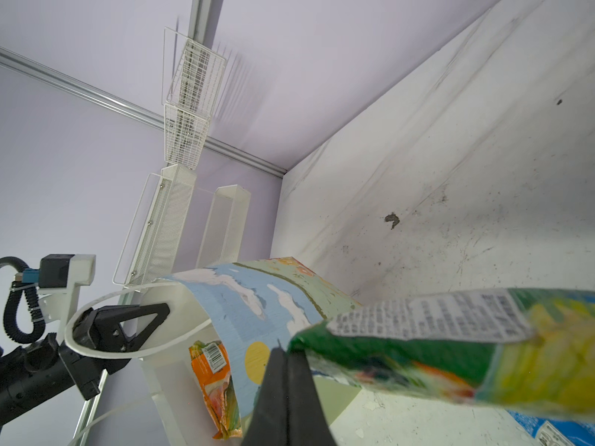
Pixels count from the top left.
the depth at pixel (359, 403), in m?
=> 0.401
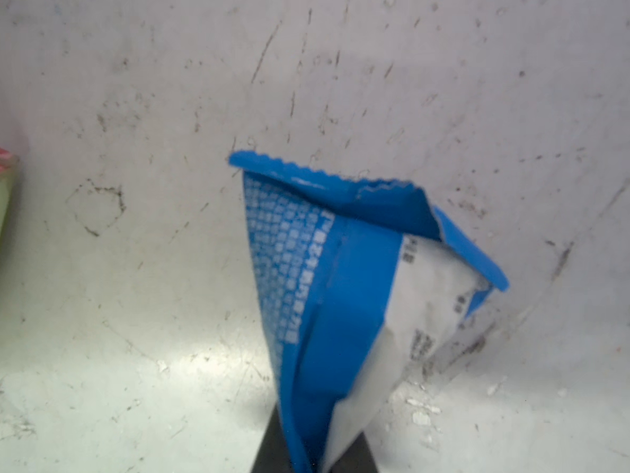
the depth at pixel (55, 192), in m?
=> 0.140
